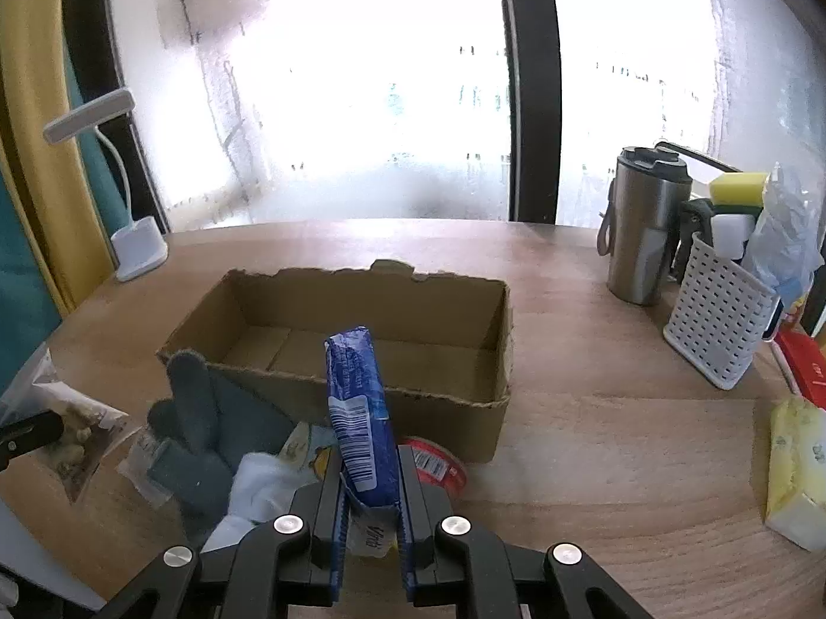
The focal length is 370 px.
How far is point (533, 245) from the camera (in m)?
0.449
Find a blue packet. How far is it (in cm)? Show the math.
Location: (360, 410)
Opposite edges: (332, 426), (387, 414)
Apparent size = √((387 - 332)² + (426 - 414)²) = 56 px
Physical size ≈ 1.7 cm
Distance = focal length · physical size / apparent size = 370 · 1.7 / 56 = 11.2 cm
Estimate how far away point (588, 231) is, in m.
0.471
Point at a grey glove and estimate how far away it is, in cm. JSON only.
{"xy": [197, 440], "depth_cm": 21.1}
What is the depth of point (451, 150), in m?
0.517
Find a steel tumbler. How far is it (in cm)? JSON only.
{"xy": [645, 226], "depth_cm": 27.0}
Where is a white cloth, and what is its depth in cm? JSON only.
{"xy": [267, 486], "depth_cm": 19.0}
